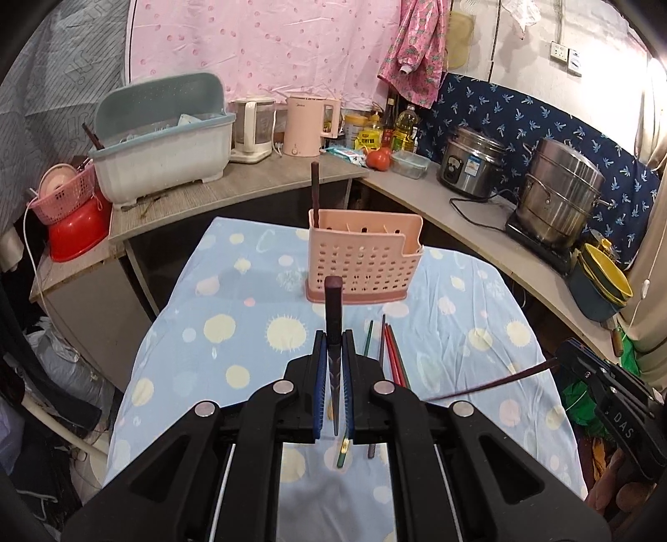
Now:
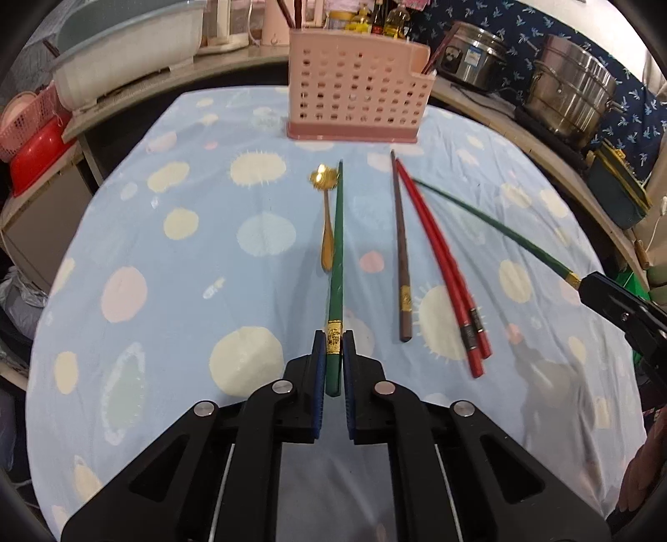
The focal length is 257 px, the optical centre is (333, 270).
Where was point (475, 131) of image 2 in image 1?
[460, 269]
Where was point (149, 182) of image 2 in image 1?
[204, 329]
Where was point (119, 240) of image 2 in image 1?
[191, 378]
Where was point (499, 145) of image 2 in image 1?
[480, 279]
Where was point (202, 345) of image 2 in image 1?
hidden
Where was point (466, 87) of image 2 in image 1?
[465, 197]
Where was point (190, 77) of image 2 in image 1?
[223, 202]
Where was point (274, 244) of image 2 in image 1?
hidden
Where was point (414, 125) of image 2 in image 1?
[404, 287]
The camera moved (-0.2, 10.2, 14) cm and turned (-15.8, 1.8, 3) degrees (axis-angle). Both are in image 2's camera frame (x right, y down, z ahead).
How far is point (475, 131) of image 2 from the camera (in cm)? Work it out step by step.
In image 1: (460, 269)
Lens distortion: too large to triangulate
Depth ≈ 38.6 cm
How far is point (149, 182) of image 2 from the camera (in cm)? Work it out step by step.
In image 1: (204, 329)
Lens distortion: too large to triangulate
Depth ≈ 22.0 cm
